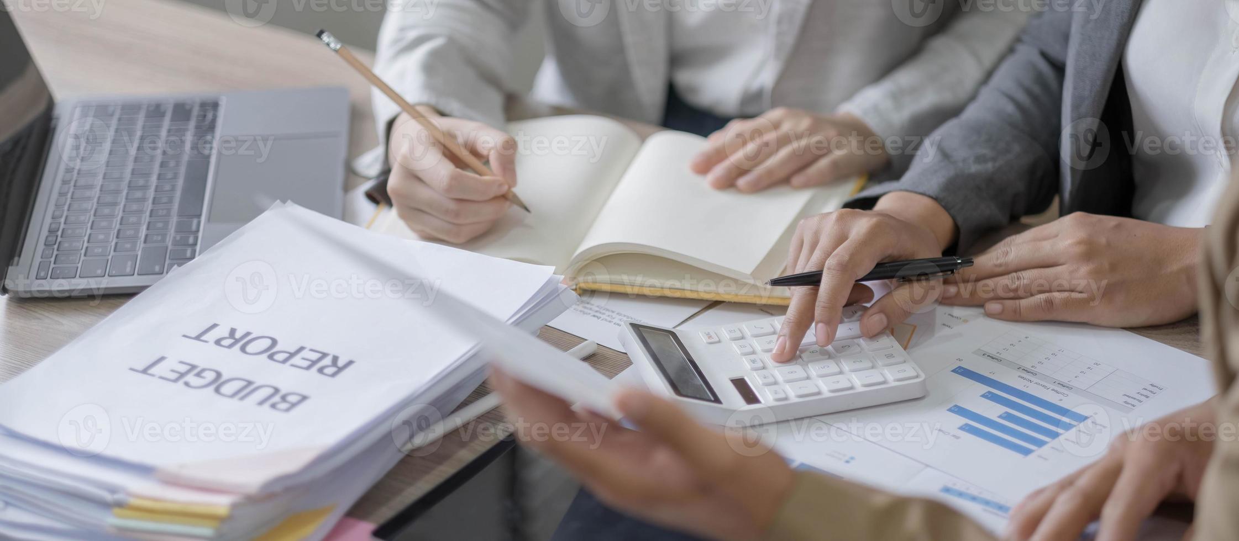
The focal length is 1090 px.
(1) Estimate the camera's range to the white paper at pixel (x=1089, y=400). Roughly is fine.
Solution: 568 mm
(2) For this image, determine the depth of the white calculator. Roughly is fine.
Solution: 563 mm
(3) the camera and the black pen more than 1000 mm apart?
Solution: no
(4) Please tell me whether pixel (x=29, y=305) or pixel (x=776, y=163) is farther from the camera.
Solution: pixel (x=776, y=163)
(5) Report the depth value at the open notebook. Roughly is fine.
Solution: 693 mm
